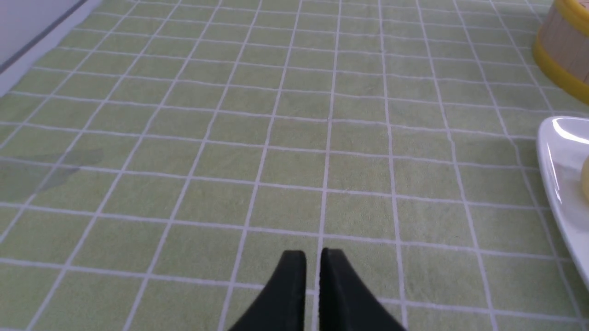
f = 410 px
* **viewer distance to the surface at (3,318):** 22 cm.
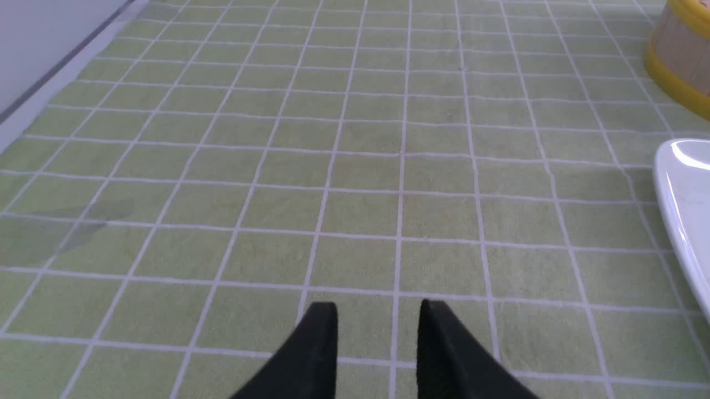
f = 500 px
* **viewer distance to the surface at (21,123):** 38 cm.
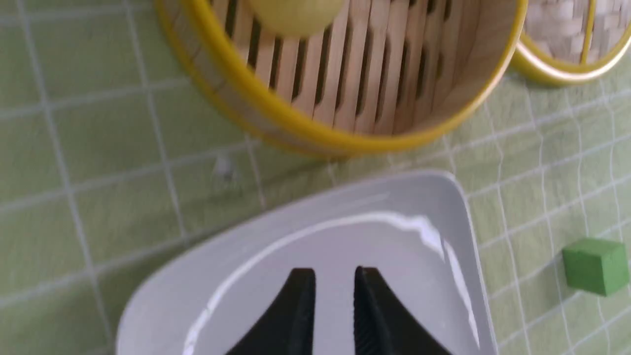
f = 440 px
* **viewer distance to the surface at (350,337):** 29 cm.
